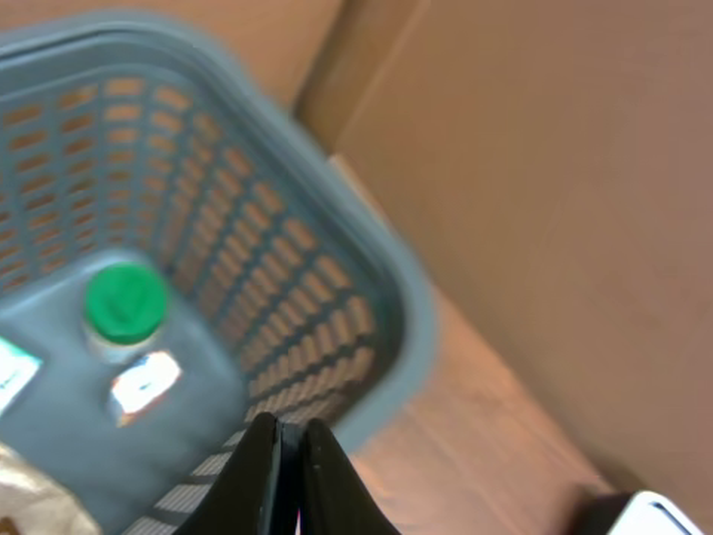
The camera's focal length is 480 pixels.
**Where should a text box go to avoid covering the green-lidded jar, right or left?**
Right.

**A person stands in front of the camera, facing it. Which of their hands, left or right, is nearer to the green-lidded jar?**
Right.

